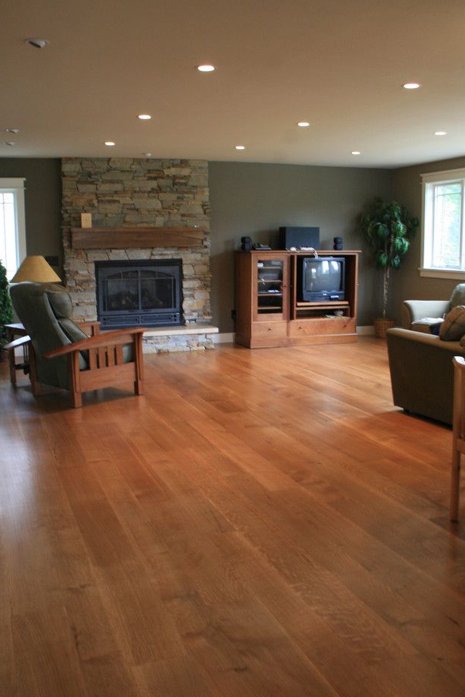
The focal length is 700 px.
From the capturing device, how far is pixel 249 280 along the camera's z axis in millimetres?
9102

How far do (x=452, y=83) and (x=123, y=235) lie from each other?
4.97 metres

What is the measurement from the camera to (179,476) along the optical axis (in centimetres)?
418

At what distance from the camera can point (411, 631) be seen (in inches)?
97.6

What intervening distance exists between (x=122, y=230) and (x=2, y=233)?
58.2 inches

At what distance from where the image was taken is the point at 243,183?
9.48m

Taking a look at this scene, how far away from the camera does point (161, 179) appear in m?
8.96

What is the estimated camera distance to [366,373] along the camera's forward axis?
24.2 ft

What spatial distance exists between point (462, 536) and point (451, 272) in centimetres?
641

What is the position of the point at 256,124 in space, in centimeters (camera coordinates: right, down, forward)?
(22, -201, 624)

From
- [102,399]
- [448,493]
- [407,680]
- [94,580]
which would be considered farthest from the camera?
[102,399]

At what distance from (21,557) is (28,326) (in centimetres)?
337

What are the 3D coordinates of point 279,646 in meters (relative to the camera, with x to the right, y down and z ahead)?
(0.16, 1.02, 2.39)

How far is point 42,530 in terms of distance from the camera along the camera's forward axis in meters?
3.39

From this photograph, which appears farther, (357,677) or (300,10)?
(300,10)

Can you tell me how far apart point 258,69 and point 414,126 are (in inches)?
108

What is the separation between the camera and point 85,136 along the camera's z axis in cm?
681

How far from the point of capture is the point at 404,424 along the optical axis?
532 cm

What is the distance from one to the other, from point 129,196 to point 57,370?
11.3 ft

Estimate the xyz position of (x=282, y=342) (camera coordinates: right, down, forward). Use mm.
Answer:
(677, -76, 9349)

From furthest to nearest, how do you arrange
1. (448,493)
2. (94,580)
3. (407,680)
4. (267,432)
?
1. (267,432)
2. (448,493)
3. (94,580)
4. (407,680)

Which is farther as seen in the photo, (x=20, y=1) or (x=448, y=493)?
(x=448, y=493)
